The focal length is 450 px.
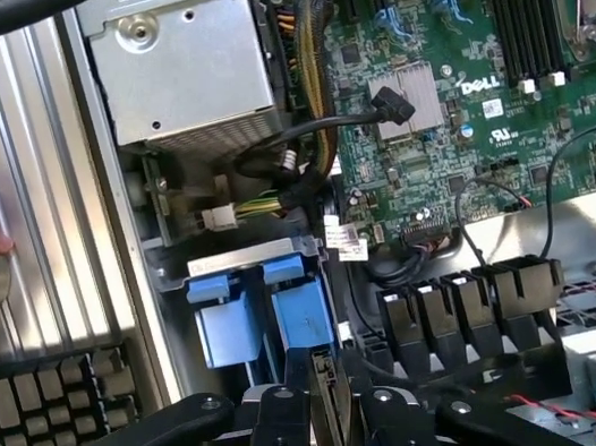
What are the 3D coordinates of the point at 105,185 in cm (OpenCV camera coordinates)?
(-14.9, -2.9, 34.3)

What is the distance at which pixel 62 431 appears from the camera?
0.318 m

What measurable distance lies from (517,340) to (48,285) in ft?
1.106

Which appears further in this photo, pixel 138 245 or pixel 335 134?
pixel 335 134

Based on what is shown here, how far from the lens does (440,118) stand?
1.004ft

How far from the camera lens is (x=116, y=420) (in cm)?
31.4

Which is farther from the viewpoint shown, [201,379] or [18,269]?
[18,269]

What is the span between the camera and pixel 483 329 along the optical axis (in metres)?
0.248

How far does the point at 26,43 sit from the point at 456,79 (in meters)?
0.319

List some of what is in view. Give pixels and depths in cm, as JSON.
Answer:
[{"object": "disk", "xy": [325, 389], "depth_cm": 19.1}, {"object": "slatted table", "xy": [52, 188], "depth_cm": 34.2}]

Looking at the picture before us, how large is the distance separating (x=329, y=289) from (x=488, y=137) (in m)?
0.201

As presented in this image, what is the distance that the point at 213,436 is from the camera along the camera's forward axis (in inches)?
3.81

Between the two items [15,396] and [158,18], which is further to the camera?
[15,396]

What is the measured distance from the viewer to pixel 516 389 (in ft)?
0.793

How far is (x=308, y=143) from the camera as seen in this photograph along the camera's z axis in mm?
313

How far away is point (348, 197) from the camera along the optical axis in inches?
12.61

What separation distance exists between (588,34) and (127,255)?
1.208 feet

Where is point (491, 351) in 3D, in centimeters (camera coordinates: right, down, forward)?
(10.6, 7.1, 24.4)
